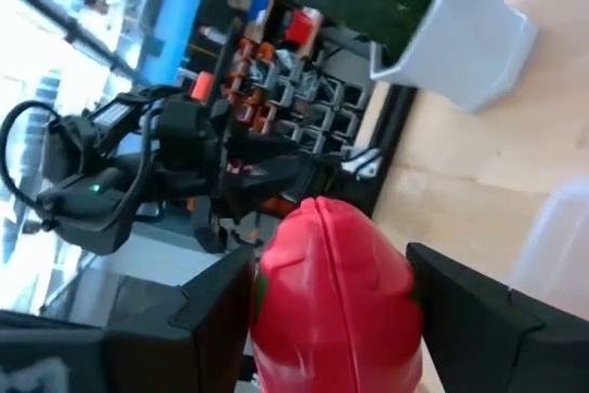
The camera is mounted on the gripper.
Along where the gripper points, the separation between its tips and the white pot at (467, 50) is 12.3 in.
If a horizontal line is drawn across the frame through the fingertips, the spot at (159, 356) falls below it.
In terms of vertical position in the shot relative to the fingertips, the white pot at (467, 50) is further up.
